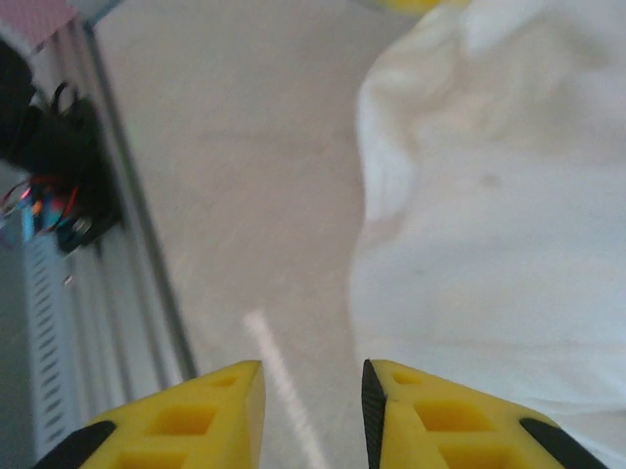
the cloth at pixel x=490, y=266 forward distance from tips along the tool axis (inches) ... 4.5
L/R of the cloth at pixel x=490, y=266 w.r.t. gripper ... right
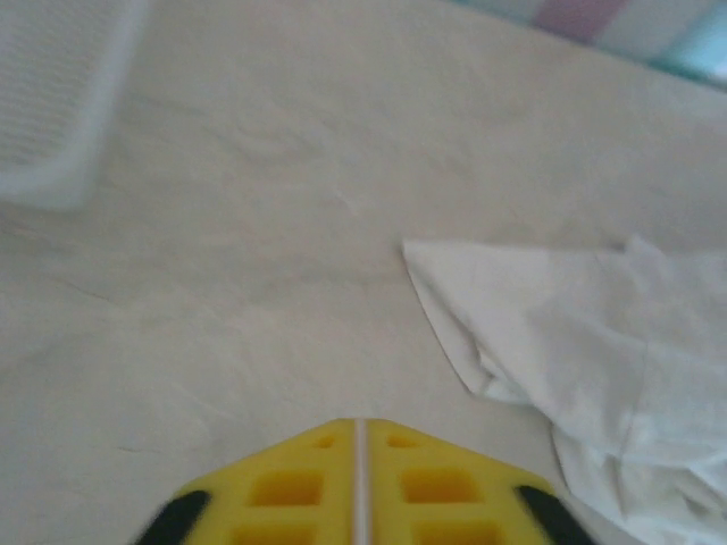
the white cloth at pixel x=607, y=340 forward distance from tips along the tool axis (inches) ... 8.1
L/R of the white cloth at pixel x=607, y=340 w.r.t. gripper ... right
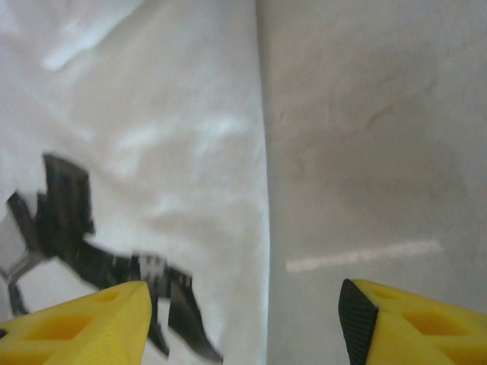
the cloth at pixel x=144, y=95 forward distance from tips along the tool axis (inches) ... 3.4
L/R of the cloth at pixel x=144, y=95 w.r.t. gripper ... left
